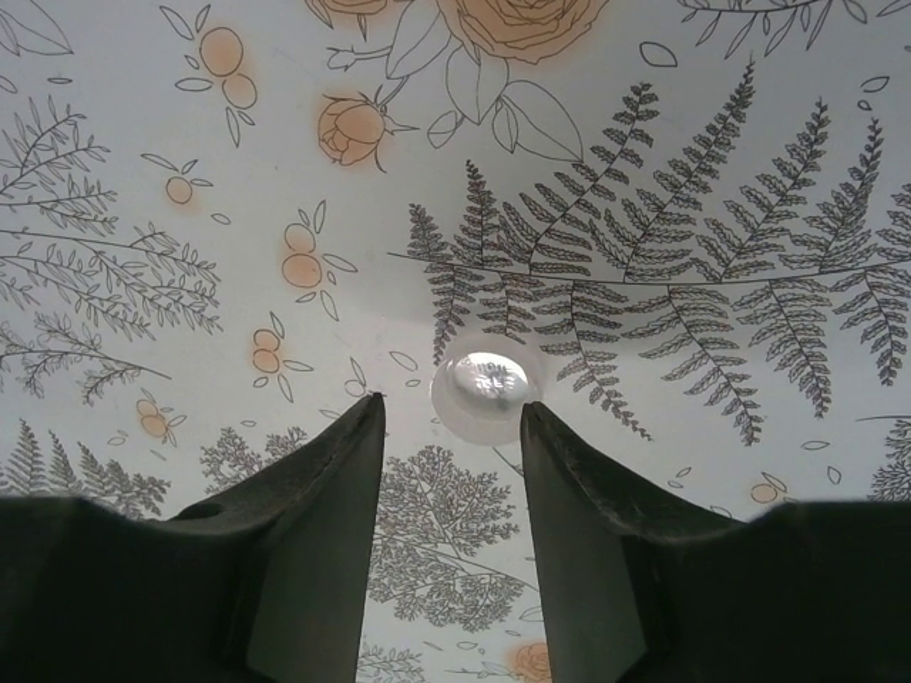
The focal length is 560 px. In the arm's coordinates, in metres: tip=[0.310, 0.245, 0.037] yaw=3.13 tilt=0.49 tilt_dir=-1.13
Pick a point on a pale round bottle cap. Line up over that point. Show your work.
Pale round bottle cap: pixel (487, 397)
Where the gripper would land: (471, 368)
Gap right in the image: about 0.005 m
Gap up in the image: about -0.010 m
Image right, in the arm's axes = (cos(yaw), sin(yaw)) = (cos(3.13), sin(3.13)) = (-1.000, 0.012)
Image up, in the arm's axes = (-sin(yaw), cos(yaw)) = (-0.012, -1.000)
Move = gap right * image right + gap up * image up = 0.005 * (-1.000, 0.012) + (-0.010) * (-0.012, -1.000) = (-0.005, 0.010) m
New position = tip + move = (0.310, 0.245) + (-0.005, 0.010) = (0.305, 0.255) m
Distance to move = sqrt((-0.005)^2 + 0.010^2) = 0.011 m
Lined up already (within 0.02 m)? 0.011 < 0.02, so yes
